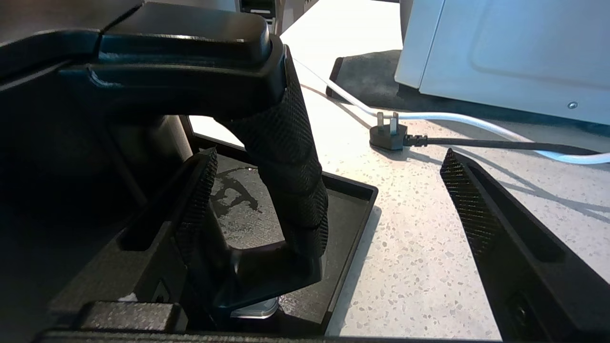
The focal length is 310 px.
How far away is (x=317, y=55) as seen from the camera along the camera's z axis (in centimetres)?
48.3

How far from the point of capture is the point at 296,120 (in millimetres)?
94

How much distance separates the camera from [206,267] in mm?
132

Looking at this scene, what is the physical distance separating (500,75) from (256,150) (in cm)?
33.9

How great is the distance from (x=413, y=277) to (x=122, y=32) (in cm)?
23.3

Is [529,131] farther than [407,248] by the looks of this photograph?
Yes

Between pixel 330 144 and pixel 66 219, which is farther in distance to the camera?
pixel 330 144

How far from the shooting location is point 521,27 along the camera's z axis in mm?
292

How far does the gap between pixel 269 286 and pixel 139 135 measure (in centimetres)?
9.3

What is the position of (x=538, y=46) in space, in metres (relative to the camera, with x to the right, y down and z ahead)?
(0.227, -0.125, 0.298)

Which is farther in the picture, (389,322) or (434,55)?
(434,55)

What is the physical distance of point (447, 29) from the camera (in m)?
0.315

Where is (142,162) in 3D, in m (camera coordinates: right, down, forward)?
(-0.052, -0.004, 0.097)

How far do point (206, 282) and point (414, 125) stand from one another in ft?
0.975

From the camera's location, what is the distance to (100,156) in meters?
0.088

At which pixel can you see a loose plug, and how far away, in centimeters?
[388,133], 32.1 centimeters

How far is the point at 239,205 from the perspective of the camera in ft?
0.906

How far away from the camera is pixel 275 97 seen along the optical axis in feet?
0.269
